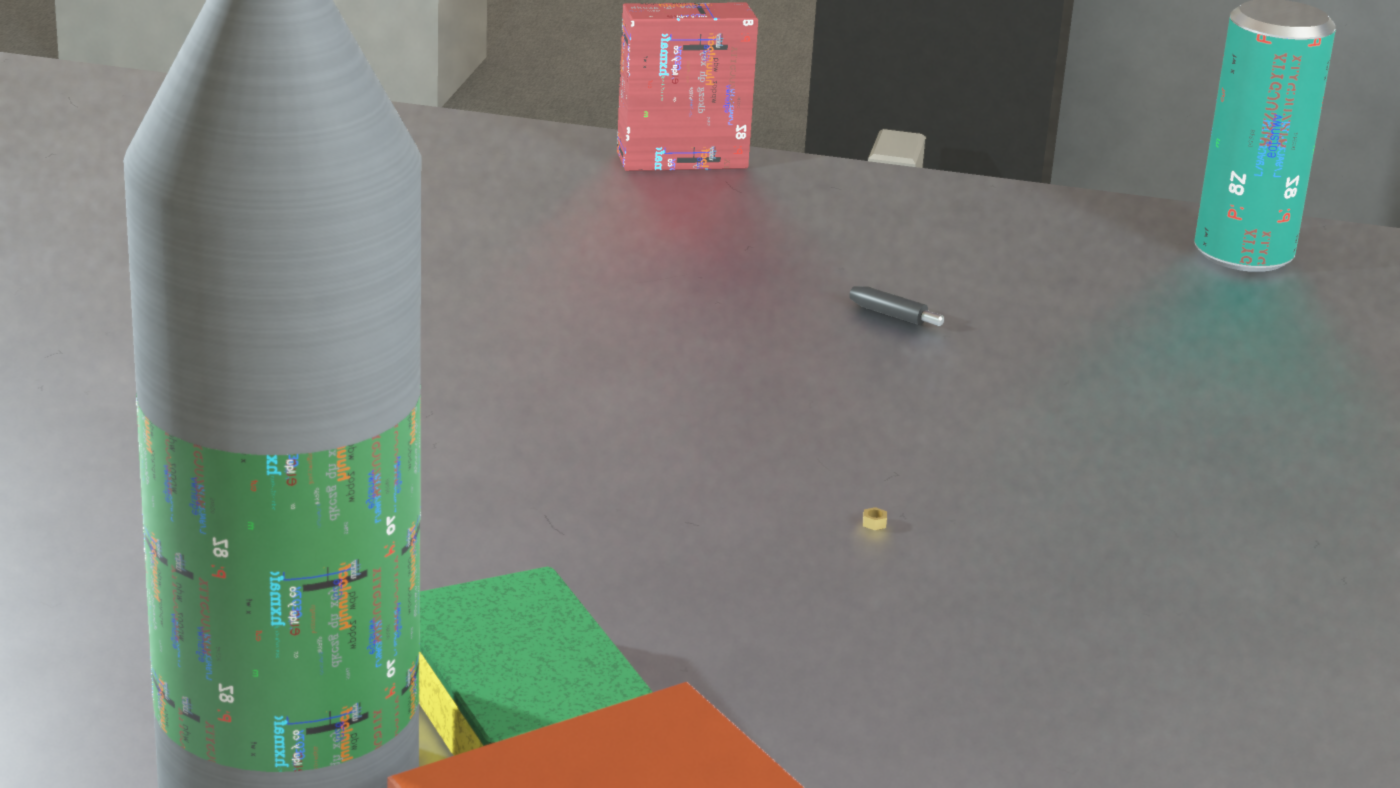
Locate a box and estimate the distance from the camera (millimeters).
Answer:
(686, 86), 1351 millimeters

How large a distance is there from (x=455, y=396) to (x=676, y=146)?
30.5 cm

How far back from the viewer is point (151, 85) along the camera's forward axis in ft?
4.750

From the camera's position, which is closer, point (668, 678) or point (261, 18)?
point (261, 18)

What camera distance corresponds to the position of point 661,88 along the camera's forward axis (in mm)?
1349

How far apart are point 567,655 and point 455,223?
1.512 ft

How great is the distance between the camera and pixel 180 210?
70.3 cm

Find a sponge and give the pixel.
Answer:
[514, 659]

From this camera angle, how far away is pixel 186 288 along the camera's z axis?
713 millimetres

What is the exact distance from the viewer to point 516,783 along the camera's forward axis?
2.414ft

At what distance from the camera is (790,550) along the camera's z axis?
100.6 cm

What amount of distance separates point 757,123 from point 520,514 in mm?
3044

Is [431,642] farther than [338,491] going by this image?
Yes

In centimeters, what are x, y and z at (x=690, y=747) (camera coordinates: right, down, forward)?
(-0.3, 10.9, 75.7)

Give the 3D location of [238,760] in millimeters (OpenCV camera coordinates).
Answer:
(-147, 117, 783)

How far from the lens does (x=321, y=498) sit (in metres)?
0.744

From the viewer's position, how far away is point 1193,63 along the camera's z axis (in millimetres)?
3315

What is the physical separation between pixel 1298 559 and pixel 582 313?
37.0 cm

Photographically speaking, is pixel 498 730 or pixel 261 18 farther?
pixel 498 730
